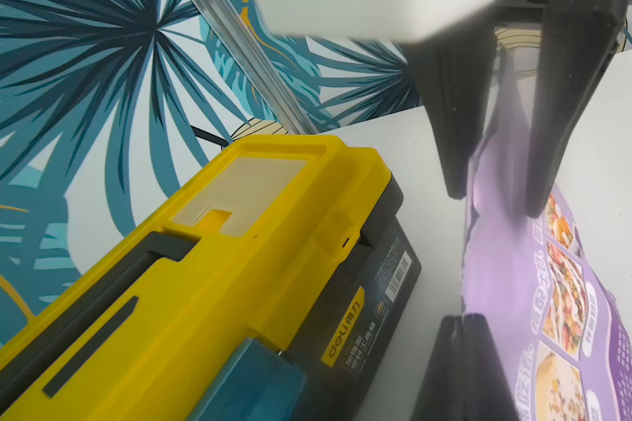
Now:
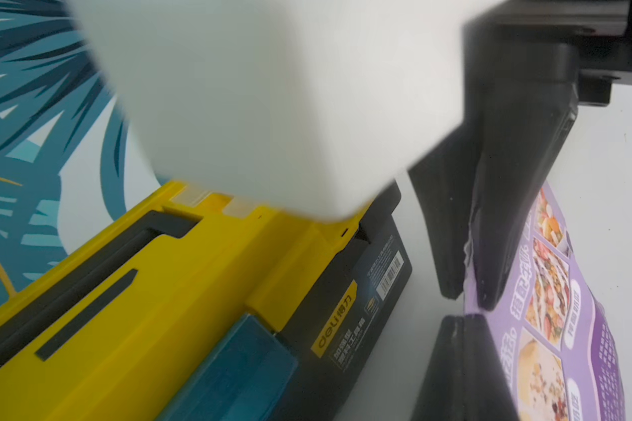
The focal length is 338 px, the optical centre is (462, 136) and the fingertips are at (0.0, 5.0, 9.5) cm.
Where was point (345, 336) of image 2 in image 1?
[356, 342]
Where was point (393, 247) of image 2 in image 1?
[399, 248]
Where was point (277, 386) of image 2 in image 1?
[287, 403]
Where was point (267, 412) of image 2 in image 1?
out of view
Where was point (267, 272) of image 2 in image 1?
[267, 292]
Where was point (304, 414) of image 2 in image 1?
out of view
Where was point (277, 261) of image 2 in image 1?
[276, 281]
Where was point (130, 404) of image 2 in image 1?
out of view
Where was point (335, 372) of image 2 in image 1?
[348, 380]
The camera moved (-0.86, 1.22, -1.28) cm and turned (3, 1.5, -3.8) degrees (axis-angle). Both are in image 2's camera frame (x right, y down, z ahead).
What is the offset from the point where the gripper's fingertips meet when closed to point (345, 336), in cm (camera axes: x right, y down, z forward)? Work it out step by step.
In image 1: (356, 342)
Lens distortion: small
Corrected for the turn = (356, 342) rotated by (-3, -1.5, 3.8) degrees = (328, 361)
Parallax in y = 361 - 336 = 25 px
Pixels from centre = 361 - 136 = 225 px
Depth = (focal length · move down - pixels from centre · move ahead) / parallax = (338 · 1.22 - 225 · (-1.28)) / 25 = (412.36 - (-288)) / 25 = 700.36 / 25 = 28.0 cm
Right of the camera ≈ -9.7 cm
Down from the camera ≈ 15.5 cm
Offset = (right, down, depth) - fingertips = (-9.7, 15.5, 28.0) - (0.0, 5.0, 9.5) = (-9.7, 10.5, 18.5) cm
Between the fingers? no
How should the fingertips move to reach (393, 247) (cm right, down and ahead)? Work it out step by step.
In image 1: (399, 248)
Lens distortion: small
Corrected for the turn = (399, 248) rotated by (-3, -1.5, 3.8) degrees = (380, 264)
Parallax in y = 264 - 247 = 17 px
Pixels from centre = 264 - 136 = 128 px
Depth = (focal length · move down - pixels from centre · move ahead) / parallax = (338 · 1.22 - 128 · (-1.28)) / 17 = (412.36 - (-163.84)) / 17 = 576.2 / 17 = 33.9 cm
Right of the camera ≈ -6.9 cm
Down from the camera ≈ 10.5 cm
Offset = (right, down, depth) - fingertips = (-6.9, 10.5, 33.9) - (0.0, 5.0, 9.5) = (-6.9, 5.5, 24.4) cm
Between the fingers? no
